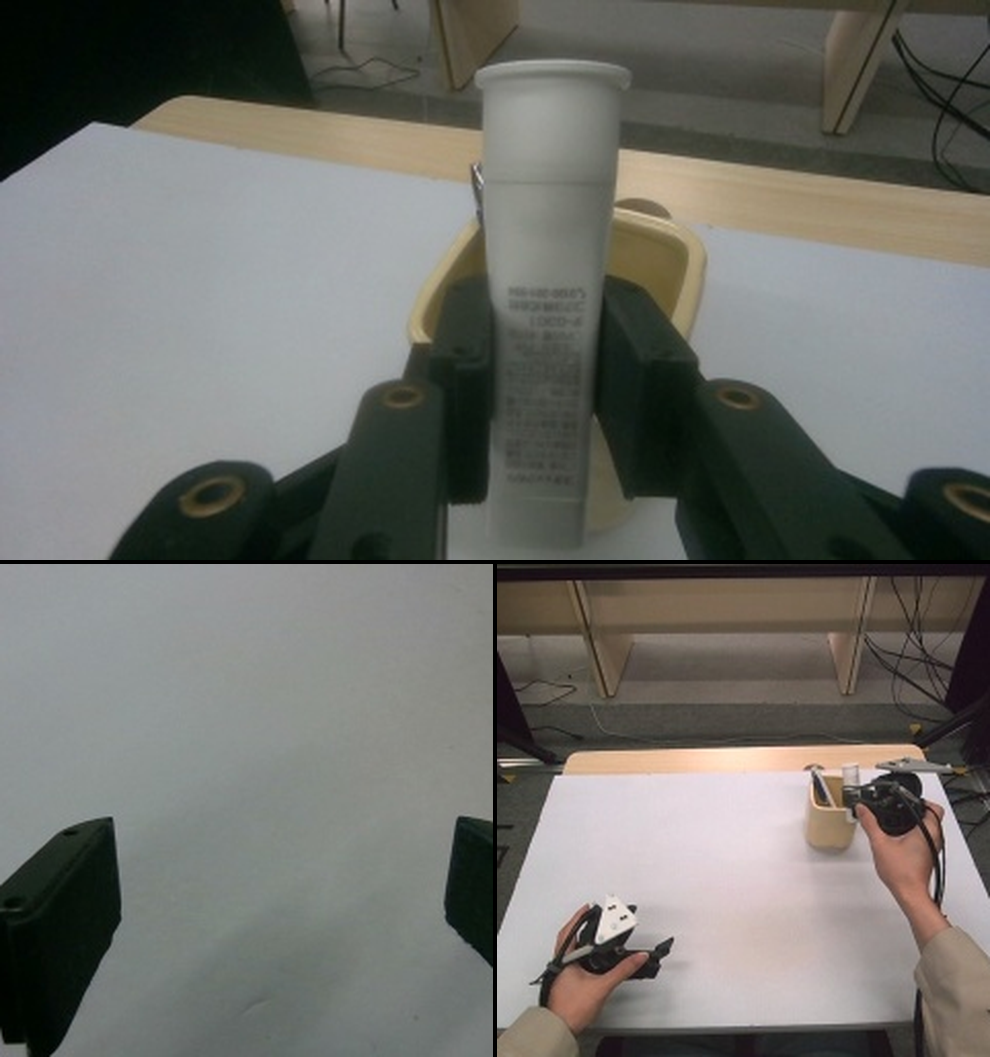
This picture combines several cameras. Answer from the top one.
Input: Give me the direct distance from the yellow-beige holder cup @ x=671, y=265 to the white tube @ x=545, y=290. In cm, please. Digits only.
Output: 11.3
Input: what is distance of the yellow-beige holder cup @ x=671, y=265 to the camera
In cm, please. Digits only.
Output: 18.2
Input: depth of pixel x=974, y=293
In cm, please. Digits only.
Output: 27.6
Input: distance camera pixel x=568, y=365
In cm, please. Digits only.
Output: 8.6
